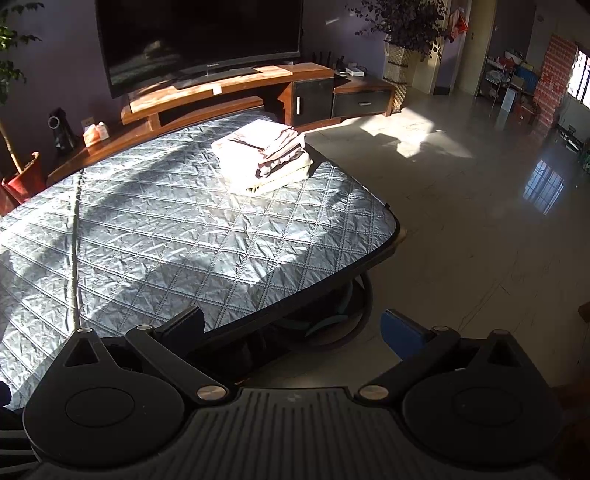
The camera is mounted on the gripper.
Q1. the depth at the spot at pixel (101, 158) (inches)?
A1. 38.6

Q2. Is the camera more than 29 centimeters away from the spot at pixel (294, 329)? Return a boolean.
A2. True

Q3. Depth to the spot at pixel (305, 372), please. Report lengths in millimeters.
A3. 623

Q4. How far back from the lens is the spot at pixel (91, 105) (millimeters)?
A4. 999

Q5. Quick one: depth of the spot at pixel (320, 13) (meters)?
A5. 1.364

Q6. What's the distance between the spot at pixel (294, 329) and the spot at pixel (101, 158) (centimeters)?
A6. 111.8

